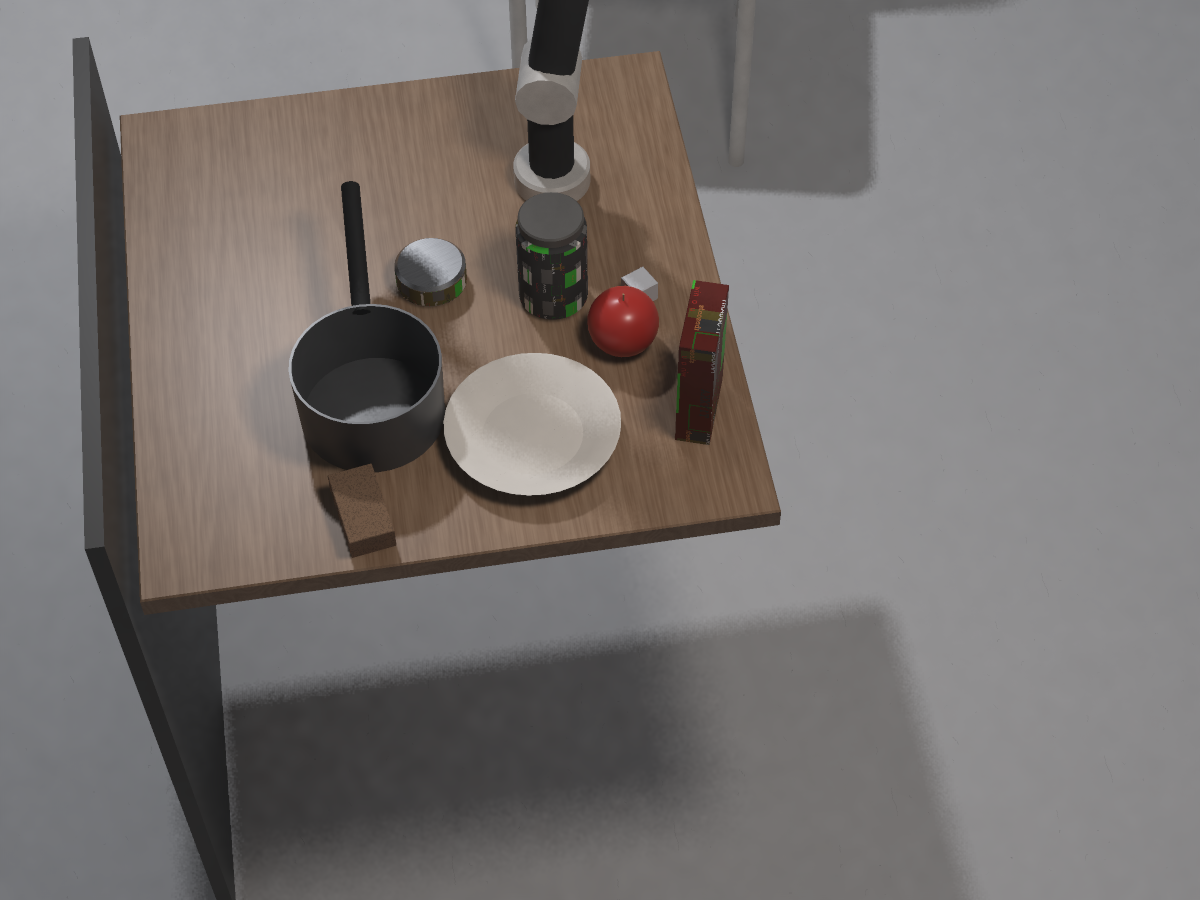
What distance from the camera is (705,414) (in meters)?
2.303

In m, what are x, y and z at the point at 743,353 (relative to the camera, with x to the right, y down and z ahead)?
(0.239, -0.160, 3.446)

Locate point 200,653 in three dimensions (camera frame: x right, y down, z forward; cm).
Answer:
(-55.2, 28.1, 286.3)

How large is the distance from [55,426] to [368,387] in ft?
3.771

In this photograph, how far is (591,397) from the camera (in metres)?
2.372

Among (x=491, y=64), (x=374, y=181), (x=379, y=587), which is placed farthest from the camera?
(x=491, y=64)

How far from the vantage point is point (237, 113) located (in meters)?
2.662

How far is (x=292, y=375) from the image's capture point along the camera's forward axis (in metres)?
2.302

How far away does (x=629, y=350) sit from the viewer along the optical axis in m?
2.385

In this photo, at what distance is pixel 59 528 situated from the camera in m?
3.247

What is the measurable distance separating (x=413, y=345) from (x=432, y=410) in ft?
0.360

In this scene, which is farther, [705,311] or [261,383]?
[261,383]

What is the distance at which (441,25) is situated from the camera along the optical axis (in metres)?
3.914

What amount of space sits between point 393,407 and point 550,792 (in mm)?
823

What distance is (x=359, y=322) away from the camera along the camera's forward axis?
2368 millimetres

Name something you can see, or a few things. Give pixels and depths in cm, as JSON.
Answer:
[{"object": "can", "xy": [430, 272], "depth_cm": 245.6}, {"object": "box", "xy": [701, 362], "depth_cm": 223.0}]

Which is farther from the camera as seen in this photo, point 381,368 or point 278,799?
point 278,799

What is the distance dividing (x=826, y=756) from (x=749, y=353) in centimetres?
75.2
